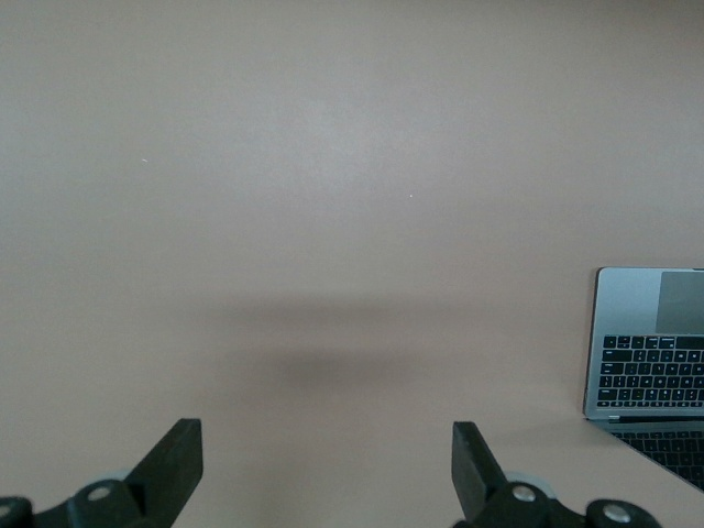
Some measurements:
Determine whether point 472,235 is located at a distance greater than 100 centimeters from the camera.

No.

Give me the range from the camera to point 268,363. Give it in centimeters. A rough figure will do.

Depth: 55 centimeters.

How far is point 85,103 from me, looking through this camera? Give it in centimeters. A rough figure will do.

Close to 50 centimeters.

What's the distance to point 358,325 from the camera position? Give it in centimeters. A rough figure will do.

Depth: 55 centimeters.

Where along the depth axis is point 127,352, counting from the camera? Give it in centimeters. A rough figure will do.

The camera is 54 centimeters from point 127,352.

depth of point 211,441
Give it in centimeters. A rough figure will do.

Somewhere near 56 centimeters.

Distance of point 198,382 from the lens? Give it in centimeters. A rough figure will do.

Its depth is about 55 centimeters.

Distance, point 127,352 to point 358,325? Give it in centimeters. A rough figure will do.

My estimate is 30 centimeters.

